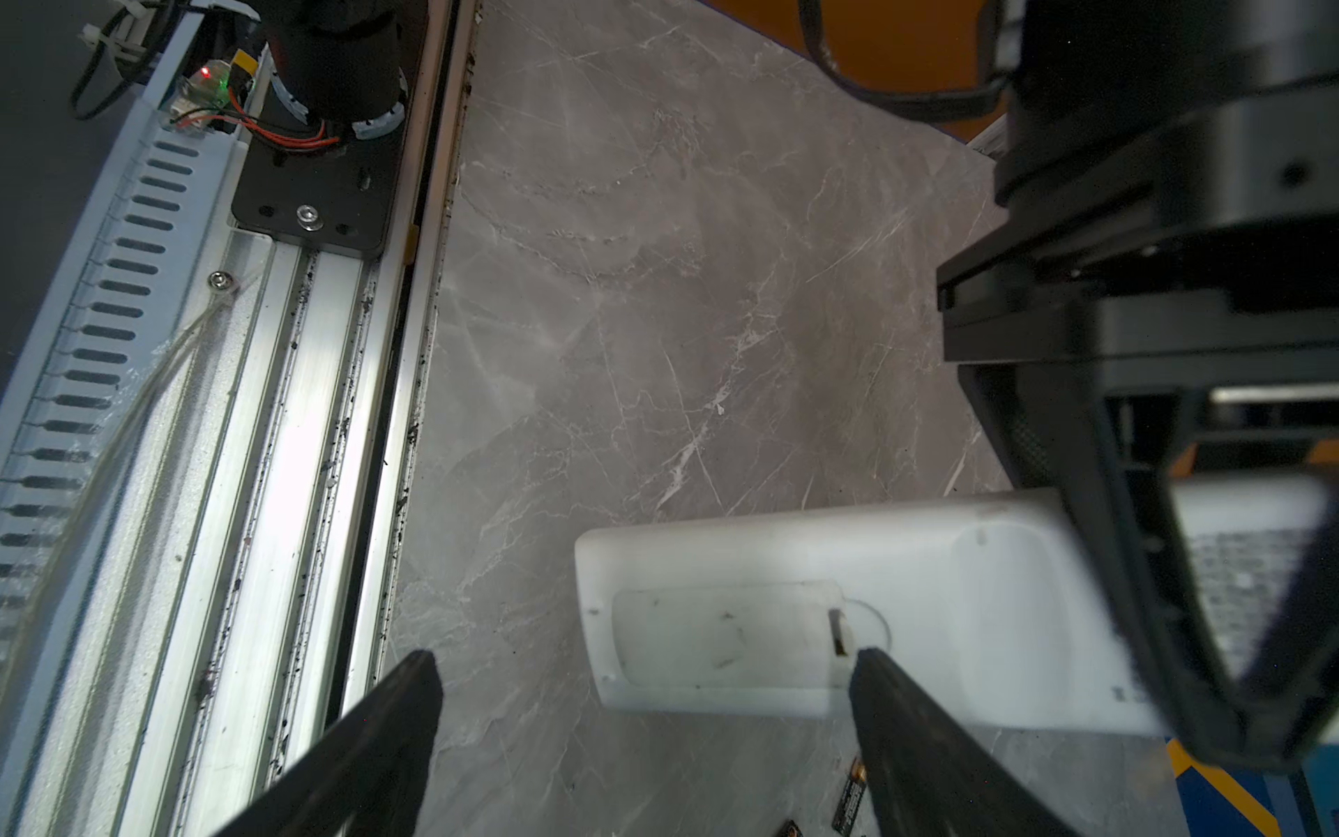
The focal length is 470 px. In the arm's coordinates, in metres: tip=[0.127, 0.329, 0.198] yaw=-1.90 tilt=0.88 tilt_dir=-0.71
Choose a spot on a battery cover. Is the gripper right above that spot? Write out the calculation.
Battery cover: at (723, 636)
Going straight down, the gripper lands at: (589, 648)
Error right in the image ~ 0.027 m
Error up in the image ~ 0.003 m
Image right, in the arm's axes = (cos(yaw), sin(yaw)) = (cos(-1.90), sin(-1.90)) = (-0.323, -0.946)
Image up, in the arm's axes = (-sin(yaw), cos(yaw)) = (0.946, -0.323)
Move = error right * image right + error up * image up = 0.027 * (-0.323, -0.946) + 0.003 * (0.946, -0.323) = (-0.006, -0.027) m
Goal = tip + move = (0.127, 0.329) + (-0.006, -0.027) = (0.121, 0.302) m
Length of the move = sqrt((-0.006)**2 + (-0.027)**2) = 0.028 m
Lined up (within 0.02 m)? 0.028 >= 0.02, so no
